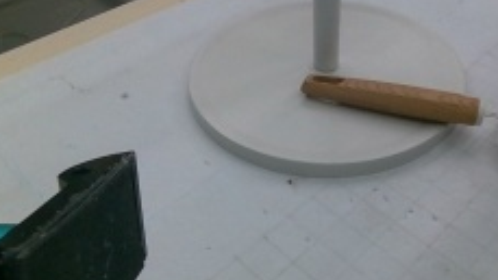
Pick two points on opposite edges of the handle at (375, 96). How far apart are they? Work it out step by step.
Actual size ≈ 11.9 cm
Edges: (303, 84), (482, 114)
Size in pixels = √((482 − 303)² + (114 − 84)²) = 181 px
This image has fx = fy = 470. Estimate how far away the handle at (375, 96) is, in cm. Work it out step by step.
Distance from the camera = focal length × actual size / size in pixels = 470 × 11.9 / 181 = 30.9 cm
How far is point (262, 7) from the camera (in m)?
0.453
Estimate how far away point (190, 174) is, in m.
0.299
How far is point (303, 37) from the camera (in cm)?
39.1
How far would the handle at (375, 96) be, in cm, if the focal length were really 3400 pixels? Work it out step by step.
Distance from the camera = focal length × actual size / size in pixels = 3400 × 11.9 / 181 = 223.5 cm
